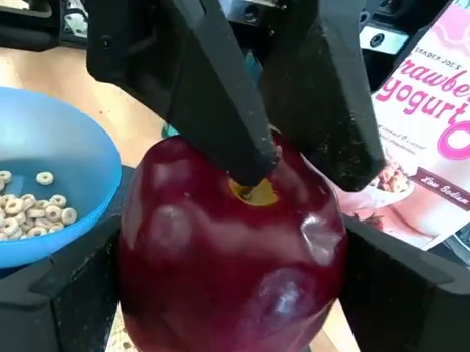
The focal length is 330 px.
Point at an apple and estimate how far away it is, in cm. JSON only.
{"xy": [231, 255], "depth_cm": 6.8}
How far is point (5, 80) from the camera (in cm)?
42.9
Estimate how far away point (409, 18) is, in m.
0.14
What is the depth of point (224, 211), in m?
0.07
